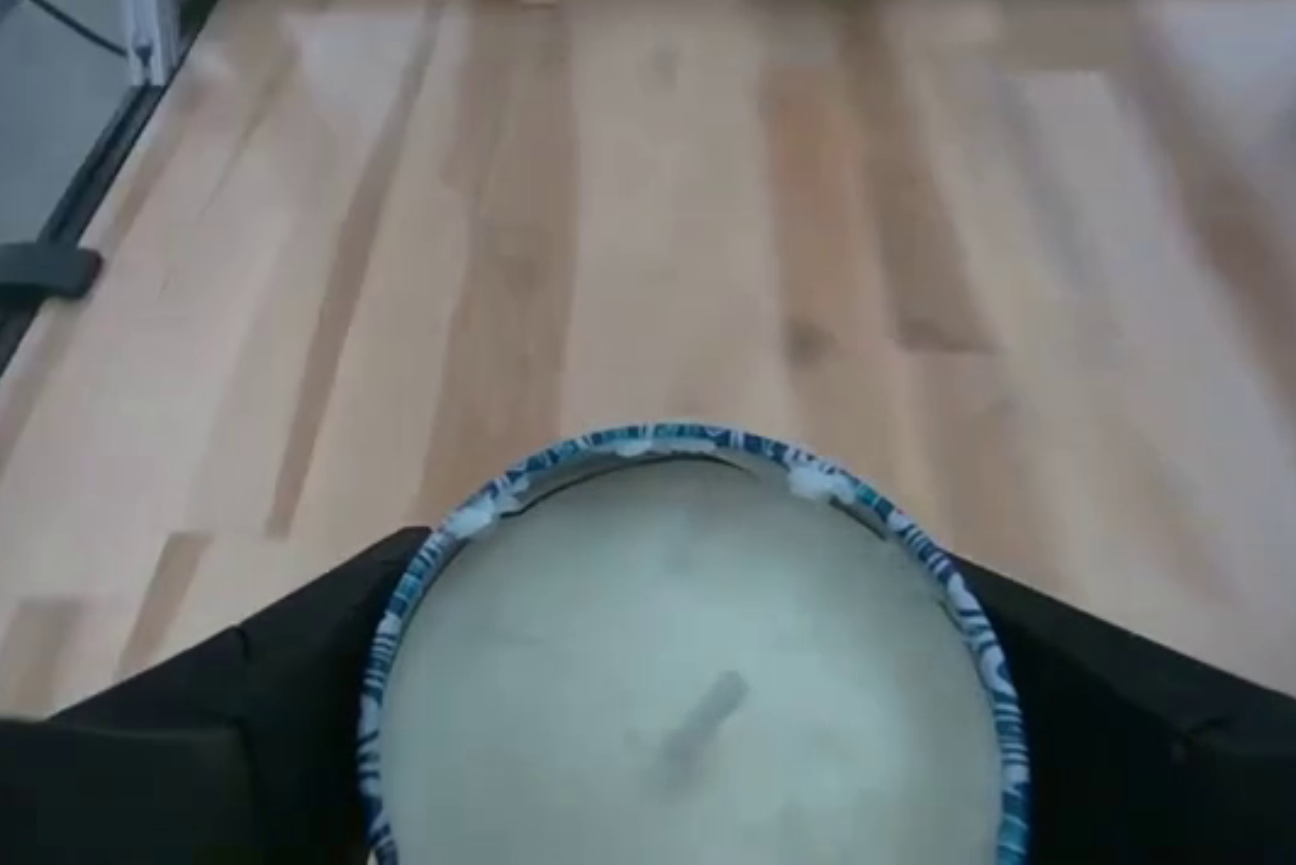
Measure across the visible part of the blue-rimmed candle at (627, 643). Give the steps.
Actual size: about 5.8 cm
Opposite edges: (373, 643), (997, 643)
Apparent size = 997 - 373 = 624 px
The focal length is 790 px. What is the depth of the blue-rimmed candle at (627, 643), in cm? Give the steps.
Depth = focal length * actual size / apparent size = 790 * 5.8 / 624 = 7.3 cm
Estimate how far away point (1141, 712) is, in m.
0.062
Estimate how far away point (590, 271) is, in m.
0.338
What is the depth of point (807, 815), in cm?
6.8
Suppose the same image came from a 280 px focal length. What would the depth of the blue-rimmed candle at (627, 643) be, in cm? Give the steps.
Depth = focal length * actual size / apparent size = 280 * 5.8 / 624 = 2.6 cm
